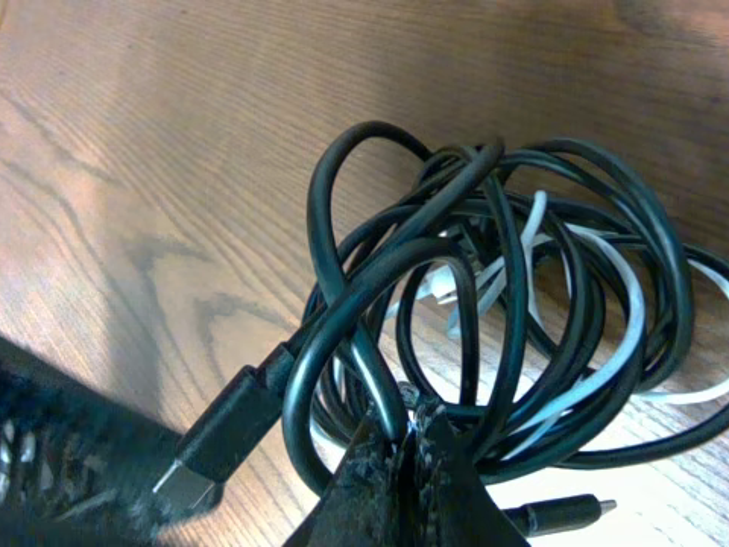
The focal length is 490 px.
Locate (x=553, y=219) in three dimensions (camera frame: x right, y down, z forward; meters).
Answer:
(0.054, -0.015, 0.138)

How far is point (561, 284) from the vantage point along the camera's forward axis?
183mm

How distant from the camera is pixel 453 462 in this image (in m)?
0.068

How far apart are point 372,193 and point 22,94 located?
1.799 feet

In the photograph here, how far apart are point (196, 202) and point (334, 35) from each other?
5.75 inches

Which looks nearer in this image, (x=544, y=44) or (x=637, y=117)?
(x=637, y=117)

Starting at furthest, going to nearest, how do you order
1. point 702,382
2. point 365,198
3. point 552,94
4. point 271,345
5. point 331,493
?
point 271,345 → point 365,198 → point 552,94 → point 702,382 → point 331,493

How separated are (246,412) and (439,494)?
0.227ft

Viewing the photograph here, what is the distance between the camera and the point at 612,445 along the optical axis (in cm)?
16.7

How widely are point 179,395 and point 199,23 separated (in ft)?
0.866

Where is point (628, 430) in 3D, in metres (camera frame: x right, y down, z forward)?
(0.091, 0.054, 0.164)

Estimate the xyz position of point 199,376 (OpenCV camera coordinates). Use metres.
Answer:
(-0.105, 0.066, 0.323)

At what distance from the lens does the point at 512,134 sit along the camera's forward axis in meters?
0.201

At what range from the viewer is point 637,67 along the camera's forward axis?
0.172m

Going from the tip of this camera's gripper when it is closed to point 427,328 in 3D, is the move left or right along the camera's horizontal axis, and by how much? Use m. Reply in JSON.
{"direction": "right", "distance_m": 0.023}

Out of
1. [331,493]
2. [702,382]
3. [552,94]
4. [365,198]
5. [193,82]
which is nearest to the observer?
[331,493]

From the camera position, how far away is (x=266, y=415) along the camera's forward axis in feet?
0.391

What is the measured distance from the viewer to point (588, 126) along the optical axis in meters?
0.181

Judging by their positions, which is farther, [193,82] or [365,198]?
[193,82]

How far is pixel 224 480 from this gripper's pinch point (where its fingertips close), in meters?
0.052

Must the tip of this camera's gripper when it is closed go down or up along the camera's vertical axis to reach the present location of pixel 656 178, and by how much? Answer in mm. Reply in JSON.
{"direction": "up", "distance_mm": 68}

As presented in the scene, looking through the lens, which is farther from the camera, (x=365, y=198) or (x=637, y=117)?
(x=365, y=198)

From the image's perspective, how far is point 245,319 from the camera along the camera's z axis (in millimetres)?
299

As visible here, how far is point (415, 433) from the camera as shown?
80mm

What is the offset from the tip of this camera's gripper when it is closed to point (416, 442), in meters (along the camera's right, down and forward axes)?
(0.002, -0.008, -0.018)

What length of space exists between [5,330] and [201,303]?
1.163ft
